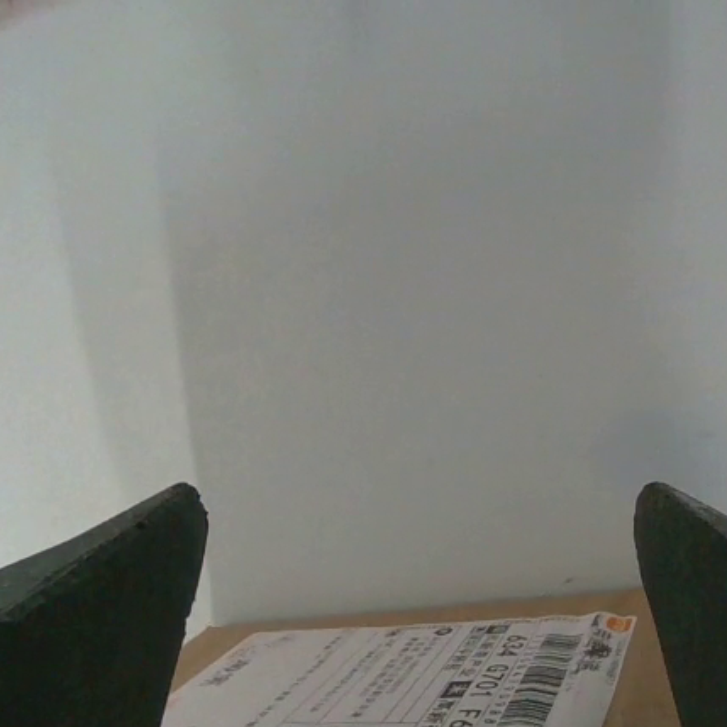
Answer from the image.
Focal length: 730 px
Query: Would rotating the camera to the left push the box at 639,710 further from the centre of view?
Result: yes
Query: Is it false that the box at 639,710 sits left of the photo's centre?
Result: yes
